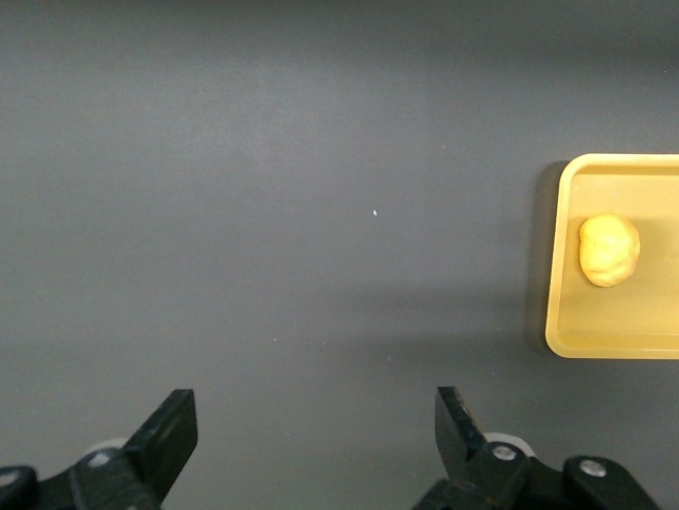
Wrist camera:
### What distance is pixel 285,309 from the camera at (centimeters)?
Estimated at 56.8 cm.

### Quick check: how far is pixel 102,255 from pixel 614,239 (centimeters)?
My estimate is 66.3 cm.

### Give the depth of pixel 429,409 relative to the camera. [centimeters]
I'd estimate 58.8 cm.

### Quick one: depth of pixel 155,341 (centimeters)?
Estimated at 57.8 cm.

### I'd like the distance from the camera to pixel 233,202. [centimeters]
Roughly 54.5 cm.

### What's the z-distance of pixel 319,320 from the camera (centimeters)?
Looks like 56.9 cm.

### Is the camera more than 80 cm away from pixel 102,255?
no

